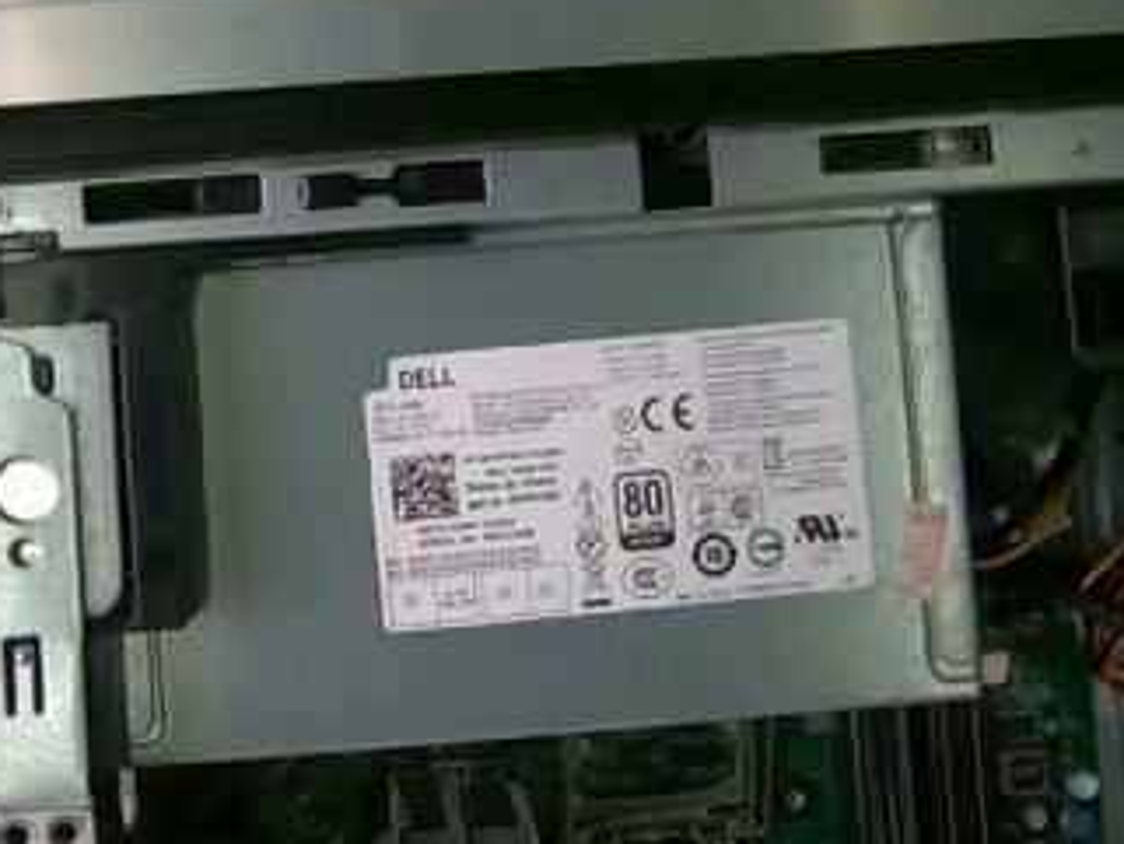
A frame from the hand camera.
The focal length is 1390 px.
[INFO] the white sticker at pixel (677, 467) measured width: 0.042 m.
